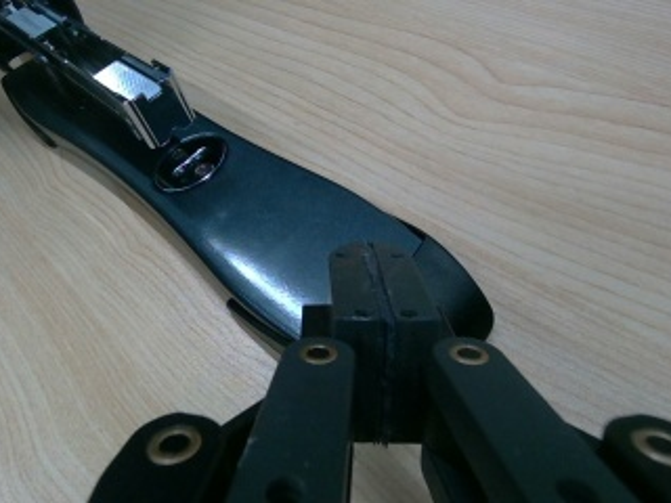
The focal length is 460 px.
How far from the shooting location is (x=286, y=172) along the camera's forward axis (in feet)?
0.475

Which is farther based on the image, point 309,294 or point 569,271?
point 569,271

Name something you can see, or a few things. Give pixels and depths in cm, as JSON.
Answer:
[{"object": "metal staple channel", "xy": [110, 80], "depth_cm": 13.9}]

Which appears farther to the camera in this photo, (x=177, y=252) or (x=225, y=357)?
(x=177, y=252)

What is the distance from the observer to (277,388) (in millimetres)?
61

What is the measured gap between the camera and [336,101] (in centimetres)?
18.7

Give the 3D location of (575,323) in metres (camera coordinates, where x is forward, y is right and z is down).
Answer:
(0.119, 0.063, 0.019)

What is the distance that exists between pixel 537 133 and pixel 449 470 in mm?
132

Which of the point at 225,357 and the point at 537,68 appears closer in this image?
the point at 225,357

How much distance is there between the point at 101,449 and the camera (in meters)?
0.120

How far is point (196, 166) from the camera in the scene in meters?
0.151

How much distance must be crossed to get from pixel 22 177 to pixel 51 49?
0.060m

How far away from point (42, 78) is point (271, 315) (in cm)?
17.3

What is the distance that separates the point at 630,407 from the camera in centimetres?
10.6

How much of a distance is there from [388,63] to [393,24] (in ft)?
0.102

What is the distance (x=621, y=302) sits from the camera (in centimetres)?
12.0

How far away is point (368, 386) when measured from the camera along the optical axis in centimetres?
7.6

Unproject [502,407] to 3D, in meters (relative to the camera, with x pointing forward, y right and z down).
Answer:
(0.057, 0.021, 0.020)
